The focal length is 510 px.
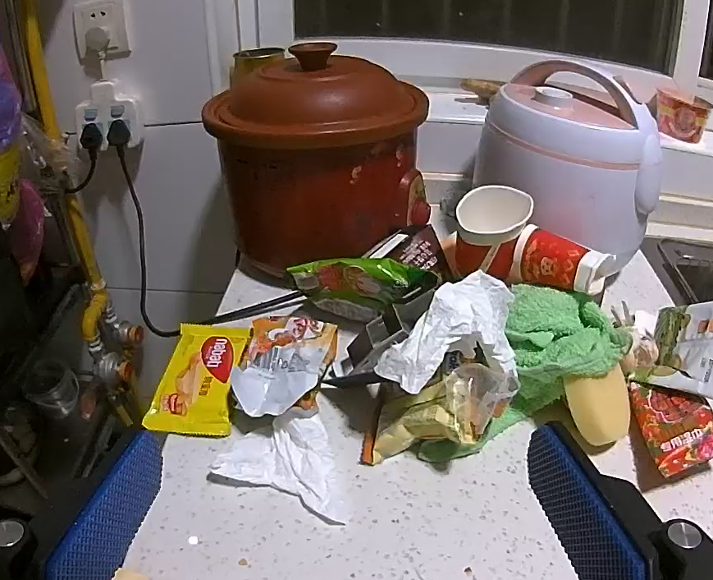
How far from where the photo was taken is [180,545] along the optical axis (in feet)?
1.00

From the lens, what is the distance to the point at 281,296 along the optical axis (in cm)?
53.0

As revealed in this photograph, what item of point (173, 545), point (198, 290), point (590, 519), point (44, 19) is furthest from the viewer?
point (198, 290)

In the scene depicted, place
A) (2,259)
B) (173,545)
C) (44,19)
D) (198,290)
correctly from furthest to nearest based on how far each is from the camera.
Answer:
1. (198,290)
2. (44,19)
3. (2,259)
4. (173,545)

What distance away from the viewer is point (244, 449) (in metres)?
0.37

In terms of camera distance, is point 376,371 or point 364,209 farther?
point 364,209

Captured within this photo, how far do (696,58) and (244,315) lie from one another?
0.78 metres

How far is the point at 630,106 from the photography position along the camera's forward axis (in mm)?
421

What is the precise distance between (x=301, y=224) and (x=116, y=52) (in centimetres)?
39.8

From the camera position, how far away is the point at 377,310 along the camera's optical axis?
43.8 centimetres

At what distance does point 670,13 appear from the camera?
0.61 metres

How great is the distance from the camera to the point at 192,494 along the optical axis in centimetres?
34.2

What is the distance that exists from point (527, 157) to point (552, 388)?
22.4 cm

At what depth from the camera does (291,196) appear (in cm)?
46.6

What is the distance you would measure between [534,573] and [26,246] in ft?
2.06

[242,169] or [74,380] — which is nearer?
[242,169]

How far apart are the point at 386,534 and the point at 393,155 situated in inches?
13.12

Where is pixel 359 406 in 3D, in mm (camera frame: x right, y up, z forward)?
(3, -96, 413)

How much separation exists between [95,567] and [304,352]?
12.77 inches

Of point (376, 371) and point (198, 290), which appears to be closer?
point (376, 371)

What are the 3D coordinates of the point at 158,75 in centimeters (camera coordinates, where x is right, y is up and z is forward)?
(-27.0, 29.5, 61.2)

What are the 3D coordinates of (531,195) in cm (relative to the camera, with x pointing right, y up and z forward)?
(17.2, 9.3, 47.2)

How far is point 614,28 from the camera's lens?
0.64 metres
